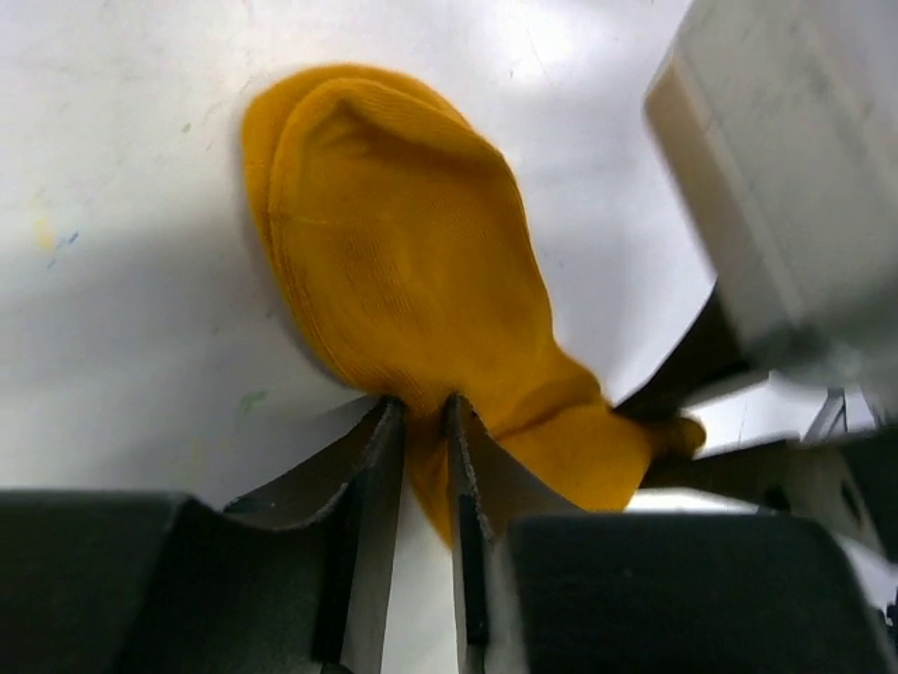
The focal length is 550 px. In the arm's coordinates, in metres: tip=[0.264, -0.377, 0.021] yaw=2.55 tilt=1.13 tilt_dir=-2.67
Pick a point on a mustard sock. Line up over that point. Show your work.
Mustard sock: pixel (387, 209)
Going straight down, the gripper lands at: (423, 405)
Error right in the picture ~ -0.012 m
Error up in the picture ~ 0.051 m
Picture right, in the arm's axes = (cos(yaw), sin(yaw)) = (cos(2.55), sin(2.55)) = (-0.830, 0.558)
Picture up, in the arm's axes = (-sin(yaw), cos(yaw)) = (-0.558, -0.830)
Move = error right * picture right + error up * picture up = -0.012 * (-0.830, 0.558) + 0.051 * (-0.558, -0.830) = (-0.018, -0.049) m
Goal = tip + move = (0.264, -0.377) + (-0.018, -0.049) = (0.246, -0.426) m
Length of the move = sqrt((-0.018)**2 + (-0.049)**2) = 0.052 m
Lined up before moving (within 0.02 m)? 0.052 >= 0.02, so no
